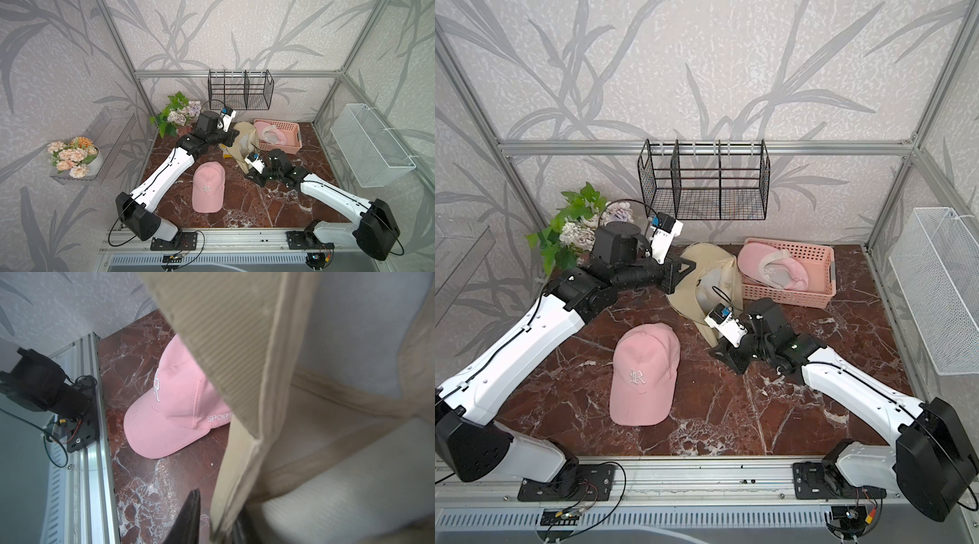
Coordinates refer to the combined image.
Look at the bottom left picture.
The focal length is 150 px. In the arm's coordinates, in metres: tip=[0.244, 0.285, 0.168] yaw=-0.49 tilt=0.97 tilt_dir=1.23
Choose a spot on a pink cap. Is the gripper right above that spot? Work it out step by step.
Pink cap: pixel (174, 403)
Spot straight below the gripper: (213, 496)
Error right in the image ≈ -0.081 m
Error up in the image ≈ 0.119 m
Image right, in the arm's axes = (cos(yaw), sin(yaw)) = (cos(-0.49), sin(-0.49)) = (0.882, -0.471)
Image up, in the arm's axes = (-sin(yaw), cos(yaw)) = (0.471, 0.882)
Move = error right × image right + error up × image up = -0.081 × (0.882, -0.471) + 0.119 × (0.471, 0.882) = (-0.015, 0.143) m
Goal = tip + move = (0.244, 0.285) + (-0.015, 0.143) = (0.229, 0.428) m
Length of the move = √((-0.015)² + 0.143²) = 0.144 m
Lined up (within 0.02 m)? 0.144 ≥ 0.02, so no
